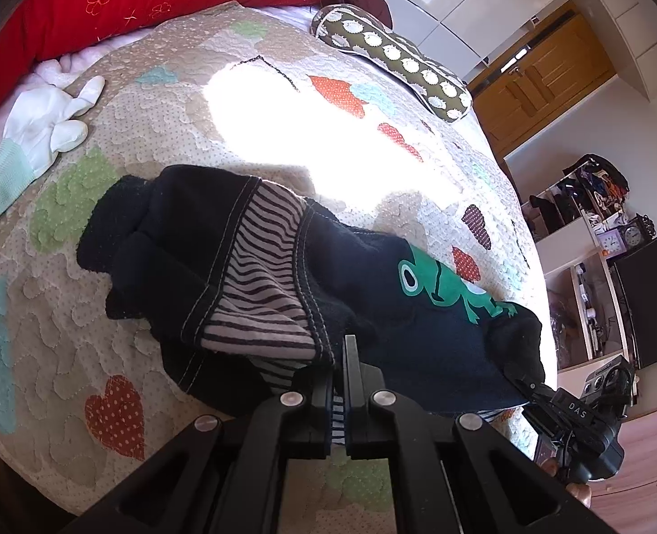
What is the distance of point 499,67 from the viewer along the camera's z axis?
1.73 metres

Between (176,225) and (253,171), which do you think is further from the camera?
(253,171)

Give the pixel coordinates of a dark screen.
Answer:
(655, 300)

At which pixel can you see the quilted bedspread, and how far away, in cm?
(114,327), 12.4 cm

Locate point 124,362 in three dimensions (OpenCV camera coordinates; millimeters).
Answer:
(-116, 53, 119)

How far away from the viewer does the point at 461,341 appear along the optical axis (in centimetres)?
22.8

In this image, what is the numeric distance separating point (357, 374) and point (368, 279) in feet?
0.36

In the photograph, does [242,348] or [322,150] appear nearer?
[242,348]

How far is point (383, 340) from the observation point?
0.19 metres

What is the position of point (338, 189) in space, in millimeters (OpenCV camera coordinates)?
(9, -74, 258)

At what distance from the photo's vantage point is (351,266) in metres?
0.19

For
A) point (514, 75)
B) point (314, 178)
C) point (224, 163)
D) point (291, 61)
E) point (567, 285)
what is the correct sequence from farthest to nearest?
point (514, 75) > point (567, 285) > point (291, 61) > point (314, 178) > point (224, 163)

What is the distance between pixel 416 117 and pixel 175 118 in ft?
1.34

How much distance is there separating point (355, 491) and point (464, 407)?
111mm

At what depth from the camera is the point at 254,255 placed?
5.94 inches

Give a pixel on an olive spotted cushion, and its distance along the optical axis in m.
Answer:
[398,62], 0.460 m

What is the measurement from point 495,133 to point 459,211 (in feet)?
9.36

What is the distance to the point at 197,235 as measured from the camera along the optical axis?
0.445ft

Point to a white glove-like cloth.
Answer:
[47,120]

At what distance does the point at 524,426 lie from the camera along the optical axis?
267 mm

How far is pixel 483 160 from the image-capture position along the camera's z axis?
57.3 cm

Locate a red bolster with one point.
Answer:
[137, 8]
